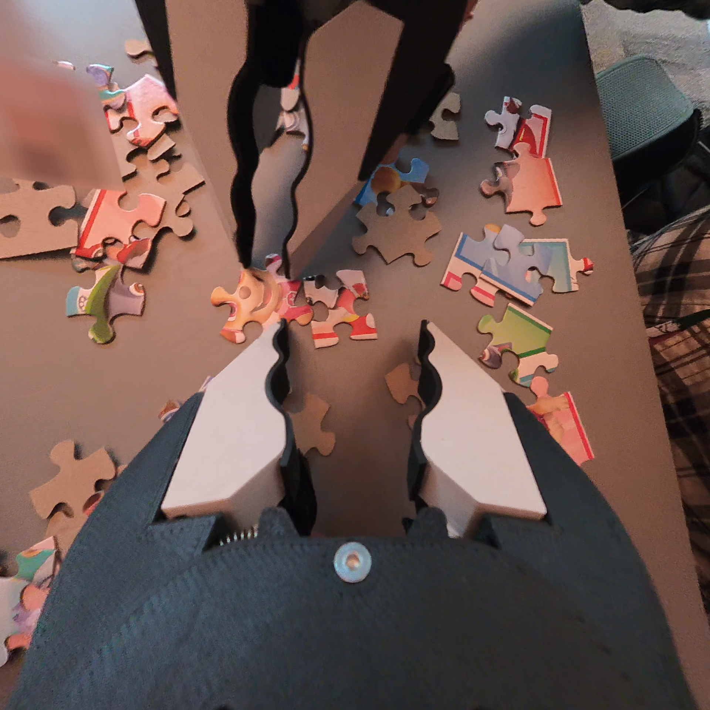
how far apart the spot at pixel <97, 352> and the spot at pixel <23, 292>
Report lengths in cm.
4.6 cm
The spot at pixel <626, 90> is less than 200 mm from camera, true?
nope
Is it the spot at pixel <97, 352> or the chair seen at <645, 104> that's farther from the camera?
the chair seen at <645, 104>
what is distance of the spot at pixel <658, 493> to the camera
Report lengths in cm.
16.5 cm
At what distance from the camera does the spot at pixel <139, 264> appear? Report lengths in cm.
14.7 cm
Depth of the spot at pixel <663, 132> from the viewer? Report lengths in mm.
324 mm
